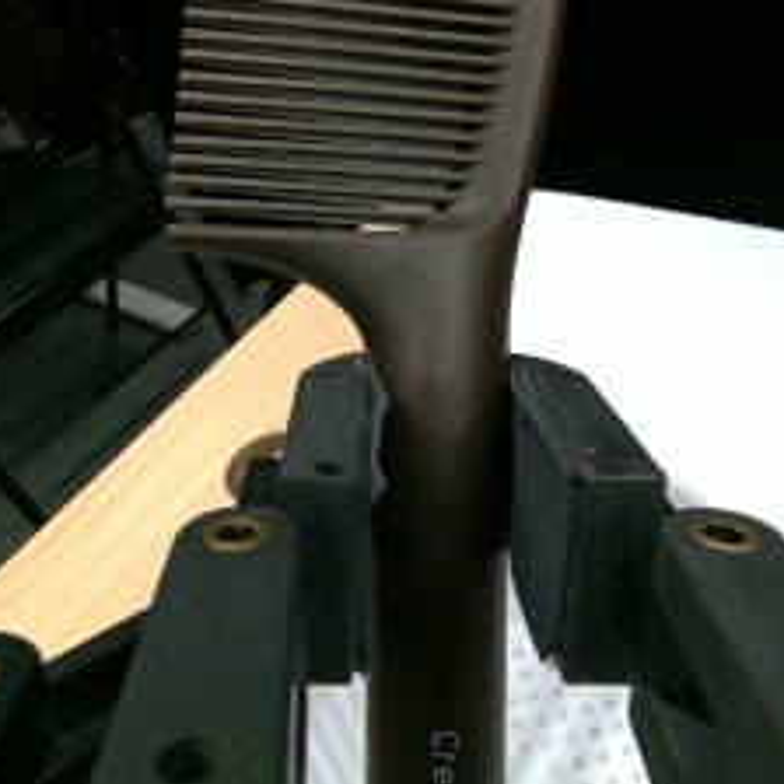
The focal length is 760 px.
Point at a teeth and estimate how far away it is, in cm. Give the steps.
Pixel: (337, 89)
Endpoints: (180, 115), (491, 115)
Size in pixels = 491 − 180 = 311 px
Real size ≈ 4.1 cm
Depth = focal length × real size ÷ size in pixels = 760 × 4.1 ÷ 311 = 10.0 cm
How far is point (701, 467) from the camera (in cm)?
32.0
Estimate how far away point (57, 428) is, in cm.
133.0
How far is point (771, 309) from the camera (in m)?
0.378
